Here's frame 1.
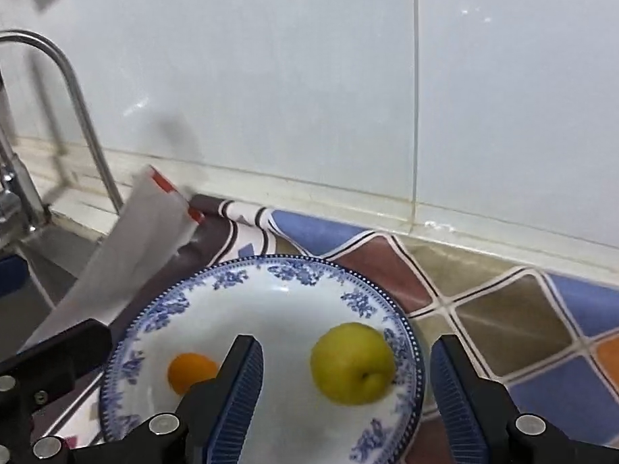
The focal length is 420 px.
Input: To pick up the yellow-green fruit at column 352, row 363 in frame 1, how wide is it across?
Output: 1.9 inches
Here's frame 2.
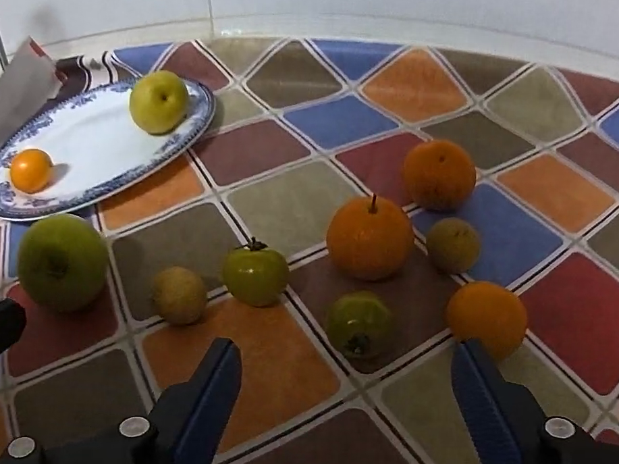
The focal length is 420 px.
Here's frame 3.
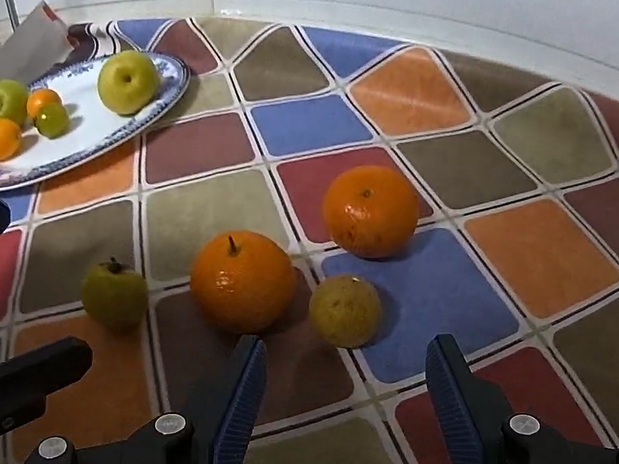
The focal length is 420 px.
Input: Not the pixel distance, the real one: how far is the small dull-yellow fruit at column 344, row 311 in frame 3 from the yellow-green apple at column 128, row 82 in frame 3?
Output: 9.3 inches
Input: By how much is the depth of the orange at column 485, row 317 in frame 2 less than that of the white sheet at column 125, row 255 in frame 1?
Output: 6.1 inches
